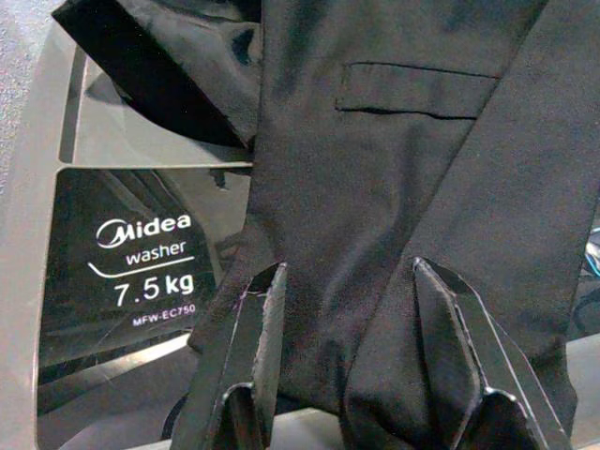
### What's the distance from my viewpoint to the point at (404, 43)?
~14 cm

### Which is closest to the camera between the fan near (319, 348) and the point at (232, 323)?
fan not visible

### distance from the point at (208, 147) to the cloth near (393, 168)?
~7 cm

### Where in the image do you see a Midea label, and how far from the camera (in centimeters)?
(141, 262), 12 cm

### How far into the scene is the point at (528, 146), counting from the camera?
~12 cm

